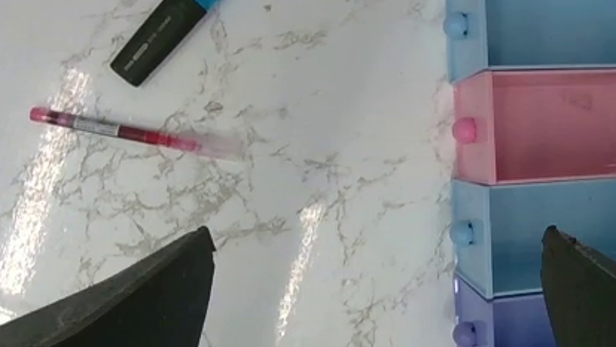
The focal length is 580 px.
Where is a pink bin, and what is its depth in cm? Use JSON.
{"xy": [528, 125], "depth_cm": 46.0}
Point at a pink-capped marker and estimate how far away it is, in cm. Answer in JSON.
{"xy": [209, 146], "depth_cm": 41.9}
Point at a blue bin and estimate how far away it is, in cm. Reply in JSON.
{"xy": [520, 14], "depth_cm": 45.3}
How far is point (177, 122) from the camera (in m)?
0.417
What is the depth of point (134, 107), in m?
0.411
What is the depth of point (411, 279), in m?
0.452
